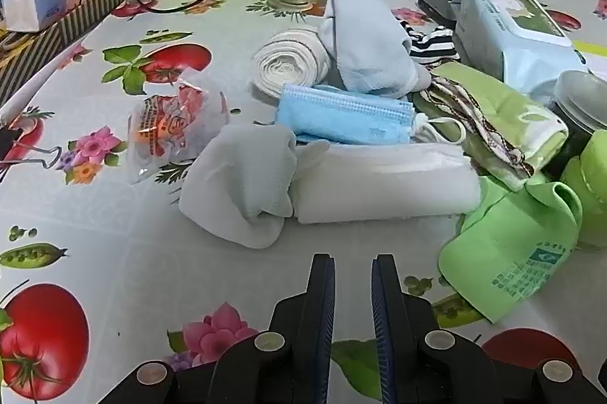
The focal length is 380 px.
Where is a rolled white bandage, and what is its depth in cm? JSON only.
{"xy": [289, 66], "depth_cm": 24.3}
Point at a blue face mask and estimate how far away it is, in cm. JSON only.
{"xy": [345, 119], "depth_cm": 23.2}
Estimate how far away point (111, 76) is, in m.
0.288
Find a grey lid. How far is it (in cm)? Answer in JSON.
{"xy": [594, 106], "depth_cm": 21.2}
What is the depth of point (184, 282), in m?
0.172
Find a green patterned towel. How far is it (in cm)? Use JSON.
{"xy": [501, 119], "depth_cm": 23.0}
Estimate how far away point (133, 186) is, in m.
0.209
